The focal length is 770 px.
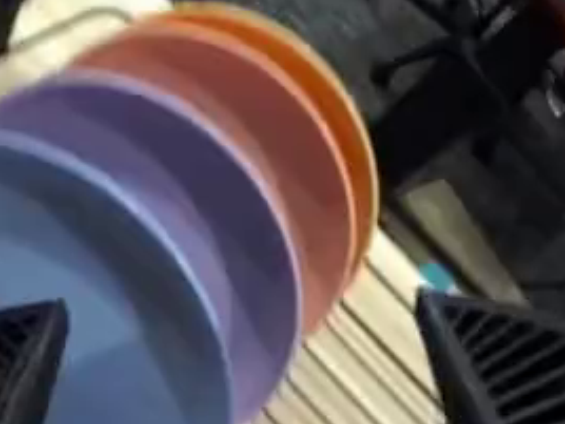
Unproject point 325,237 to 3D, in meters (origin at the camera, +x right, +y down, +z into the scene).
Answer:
(0.020, 0.012, 0.360)

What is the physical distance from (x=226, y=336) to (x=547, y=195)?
238.1 cm

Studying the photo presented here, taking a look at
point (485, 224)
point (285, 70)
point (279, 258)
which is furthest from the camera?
point (485, 224)

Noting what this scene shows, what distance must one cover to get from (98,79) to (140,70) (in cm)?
5.8

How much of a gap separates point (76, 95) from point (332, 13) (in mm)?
2153

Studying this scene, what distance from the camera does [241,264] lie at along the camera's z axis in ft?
1.096

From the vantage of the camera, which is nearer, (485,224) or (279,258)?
(279,258)

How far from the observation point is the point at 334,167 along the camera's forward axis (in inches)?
13.47

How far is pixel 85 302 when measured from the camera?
299 millimetres

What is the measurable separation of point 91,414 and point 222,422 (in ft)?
0.211

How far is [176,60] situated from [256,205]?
0.086 m

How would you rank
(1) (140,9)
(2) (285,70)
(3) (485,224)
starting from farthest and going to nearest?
(3) (485,224) > (1) (140,9) > (2) (285,70)

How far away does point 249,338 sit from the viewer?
1.119 ft

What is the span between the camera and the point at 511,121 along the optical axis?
2.681 meters

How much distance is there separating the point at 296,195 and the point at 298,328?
7.5 cm

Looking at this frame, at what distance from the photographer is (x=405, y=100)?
65.49 inches

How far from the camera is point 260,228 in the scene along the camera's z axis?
12.40 inches

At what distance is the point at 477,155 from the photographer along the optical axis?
2454mm

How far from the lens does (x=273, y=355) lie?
1.086 feet

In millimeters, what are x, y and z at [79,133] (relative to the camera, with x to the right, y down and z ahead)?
(-89, -34, 332)

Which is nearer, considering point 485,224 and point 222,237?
point 222,237

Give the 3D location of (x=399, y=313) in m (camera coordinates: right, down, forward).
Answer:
(0.083, 0.073, 0.558)
